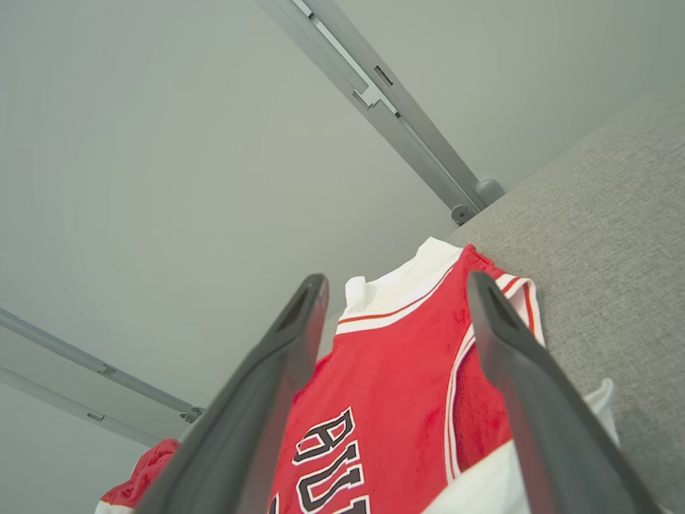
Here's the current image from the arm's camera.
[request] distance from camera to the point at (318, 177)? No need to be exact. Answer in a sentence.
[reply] Looking through the camera, the point at (318, 177) is about 641 millimetres away.
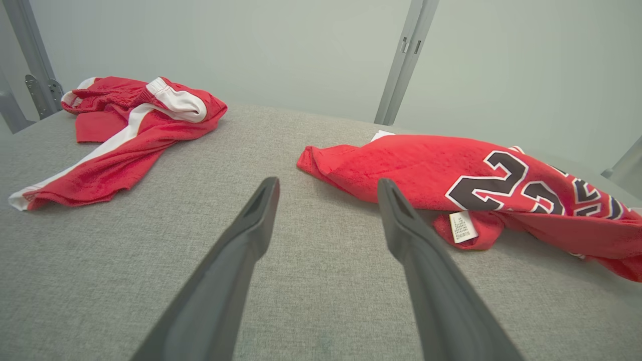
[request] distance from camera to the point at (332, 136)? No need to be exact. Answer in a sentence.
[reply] Looking through the camera, the point at (332, 136) is about 380 millimetres away.
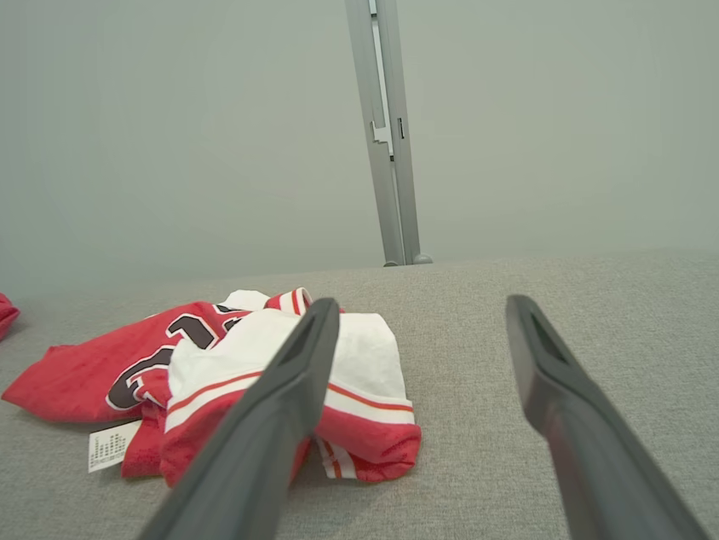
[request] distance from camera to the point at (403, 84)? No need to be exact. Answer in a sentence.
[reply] Looking through the camera, the point at (403, 84) is about 712 millimetres away.
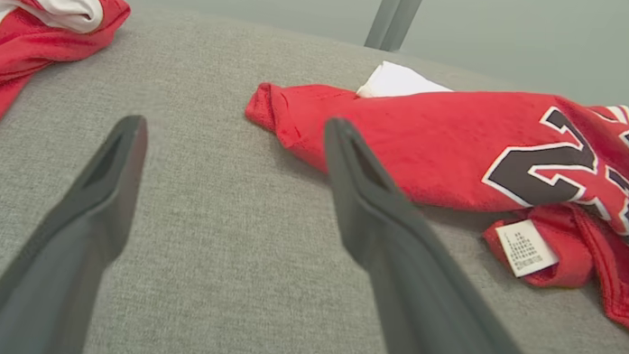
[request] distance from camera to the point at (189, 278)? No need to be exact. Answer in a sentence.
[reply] Looking through the camera, the point at (189, 278) is about 209 millimetres away.
